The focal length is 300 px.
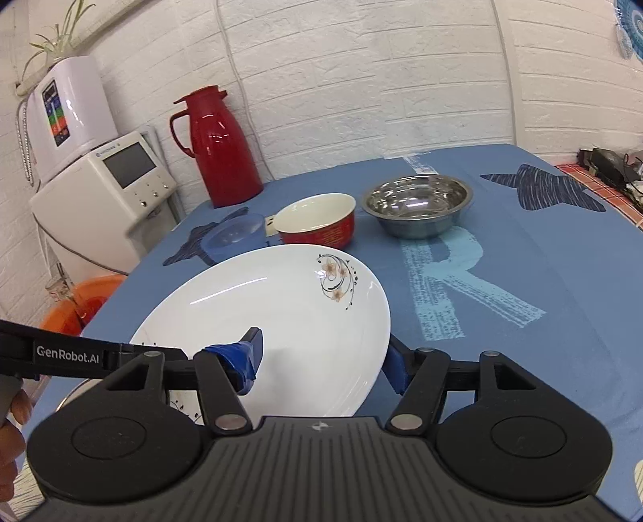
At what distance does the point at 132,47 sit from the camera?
0.563m

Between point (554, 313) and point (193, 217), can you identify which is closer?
point (554, 313)

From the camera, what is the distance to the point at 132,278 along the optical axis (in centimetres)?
49.6

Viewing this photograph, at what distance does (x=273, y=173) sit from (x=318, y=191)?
0.740ft

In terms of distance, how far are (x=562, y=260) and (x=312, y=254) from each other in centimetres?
27.5

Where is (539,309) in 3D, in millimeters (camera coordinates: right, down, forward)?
(196, 43, 217)

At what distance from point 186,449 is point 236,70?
0.790m

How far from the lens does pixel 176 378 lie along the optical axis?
8.0cm

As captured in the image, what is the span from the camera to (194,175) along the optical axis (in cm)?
78.3

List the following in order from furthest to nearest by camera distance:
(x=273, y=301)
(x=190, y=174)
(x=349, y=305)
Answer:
(x=190, y=174)
(x=273, y=301)
(x=349, y=305)

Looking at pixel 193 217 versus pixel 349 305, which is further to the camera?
pixel 193 217

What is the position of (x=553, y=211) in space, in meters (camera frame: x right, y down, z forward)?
(0.331, -0.073, 0.332)

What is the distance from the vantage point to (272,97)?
654 mm

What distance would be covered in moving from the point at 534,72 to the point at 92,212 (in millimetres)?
1200

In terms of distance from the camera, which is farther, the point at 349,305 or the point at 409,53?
the point at 409,53

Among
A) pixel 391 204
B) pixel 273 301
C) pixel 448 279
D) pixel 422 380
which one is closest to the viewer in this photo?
pixel 422 380

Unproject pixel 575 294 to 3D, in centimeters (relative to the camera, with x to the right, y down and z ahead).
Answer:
(24.5, 3.1, 21.2)

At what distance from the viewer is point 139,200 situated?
2.074 feet

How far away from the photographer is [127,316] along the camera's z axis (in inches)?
15.18

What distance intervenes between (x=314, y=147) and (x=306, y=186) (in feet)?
0.466

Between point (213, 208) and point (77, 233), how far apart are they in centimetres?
42.7

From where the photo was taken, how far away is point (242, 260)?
0.212 meters

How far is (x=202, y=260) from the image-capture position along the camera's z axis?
47.0 cm
